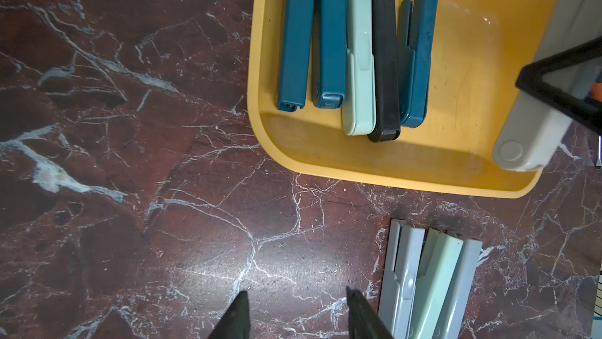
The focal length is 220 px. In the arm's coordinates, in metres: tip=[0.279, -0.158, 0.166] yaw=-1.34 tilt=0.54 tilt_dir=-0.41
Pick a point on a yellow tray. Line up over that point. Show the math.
Yellow tray: at (493, 11)
Where the gripper would land: (251, 217)
Error right in the image ~ 0.321 m
Error up in the image ~ 0.242 m
Image right, in the arm's axes = (cos(yaw), sin(yaw)) = (cos(-1.34), sin(-1.34)) = (0.229, -0.973)
Image up, in the arm's axes = (-sin(yaw), cos(yaw)) = (0.973, 0.229)
Move = error right * image right + error up * image up = 0.321 * (0.229, -0.973) + 0.242 * (0.973, 0.229) = (0.309, -0.257) m
New position = tip + move = (0.279, -0.158) + (0.309, -0.257) = (0.588, -0.415) m
Length of the move = sqrt(0.309**2 + (-0.257)**2) = 0.402 m
Already lined up (within 0.02 m)? 0.402 >= 0.02, so no
